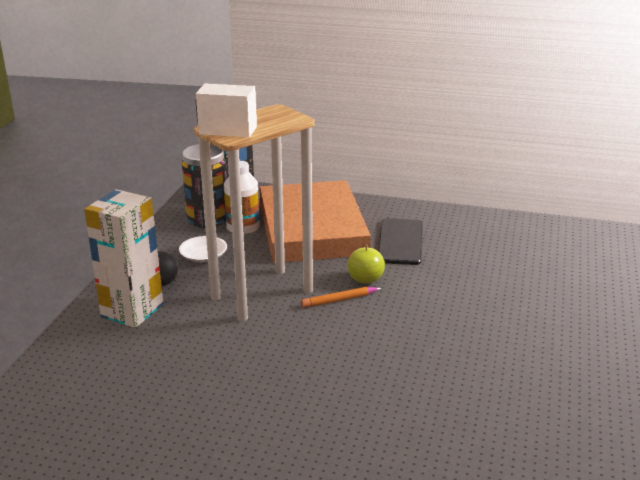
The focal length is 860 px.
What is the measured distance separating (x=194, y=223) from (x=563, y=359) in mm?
697

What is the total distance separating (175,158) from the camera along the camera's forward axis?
3527 millimetres

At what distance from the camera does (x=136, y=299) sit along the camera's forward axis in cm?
127.6

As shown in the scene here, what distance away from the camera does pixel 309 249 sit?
4.382ft

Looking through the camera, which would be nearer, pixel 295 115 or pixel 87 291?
pixel 295 115

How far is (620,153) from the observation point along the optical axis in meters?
1.823

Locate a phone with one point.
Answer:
(401,241)

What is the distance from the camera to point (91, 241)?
124.9cm

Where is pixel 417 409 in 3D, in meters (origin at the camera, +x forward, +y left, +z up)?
(1.125, -0.127, -0.221)

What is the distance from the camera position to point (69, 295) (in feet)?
8.593

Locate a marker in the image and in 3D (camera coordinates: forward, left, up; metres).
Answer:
(337,296), at (1.344, -0.027, -0.088)

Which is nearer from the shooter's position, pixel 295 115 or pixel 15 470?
pixel 15 470

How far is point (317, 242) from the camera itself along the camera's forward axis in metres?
1.449

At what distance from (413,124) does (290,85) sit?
291mm

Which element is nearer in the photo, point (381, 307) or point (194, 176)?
point (381, 307)

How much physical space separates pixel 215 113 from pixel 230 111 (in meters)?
0.022

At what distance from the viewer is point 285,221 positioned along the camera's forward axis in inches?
59.20

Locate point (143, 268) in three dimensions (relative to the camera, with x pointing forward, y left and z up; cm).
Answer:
(127.5, 26.1, -4.2)

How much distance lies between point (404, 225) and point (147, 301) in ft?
1.634
